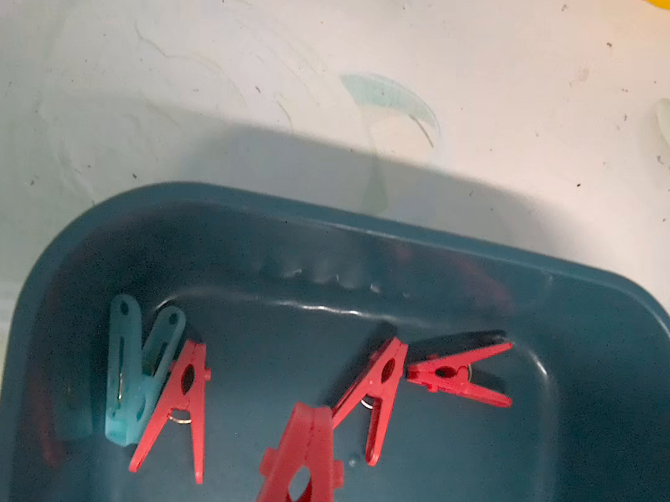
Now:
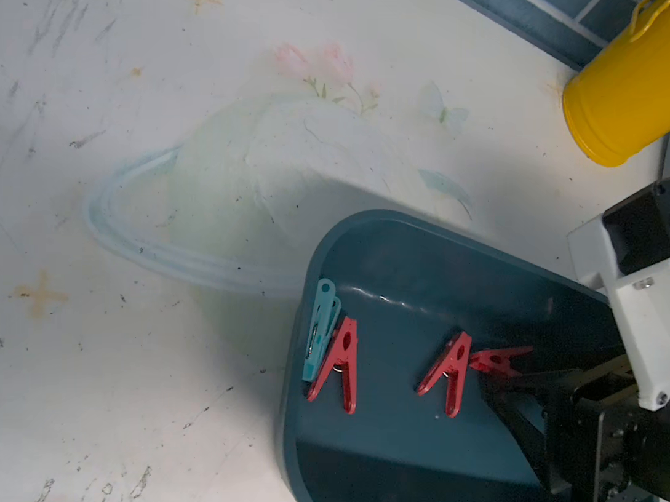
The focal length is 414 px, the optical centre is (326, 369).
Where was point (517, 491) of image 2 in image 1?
out of view
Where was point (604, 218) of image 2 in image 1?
moved
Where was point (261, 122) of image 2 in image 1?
[59, 39]
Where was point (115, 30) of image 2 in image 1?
out of view
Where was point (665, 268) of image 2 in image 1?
moved
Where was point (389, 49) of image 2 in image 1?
out of view
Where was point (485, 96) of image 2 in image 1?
out of view
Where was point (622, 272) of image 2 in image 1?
moved
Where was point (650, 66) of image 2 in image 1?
out of view
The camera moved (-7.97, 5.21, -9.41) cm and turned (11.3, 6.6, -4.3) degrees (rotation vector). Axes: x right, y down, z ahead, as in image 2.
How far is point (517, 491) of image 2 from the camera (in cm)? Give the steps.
In image 1: out of view, so can't triangulate
Depth ≈ 29.5 cm
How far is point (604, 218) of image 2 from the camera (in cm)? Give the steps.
In image 1: it moved, so can't triangulate
Depth ≈ 18.0 cm
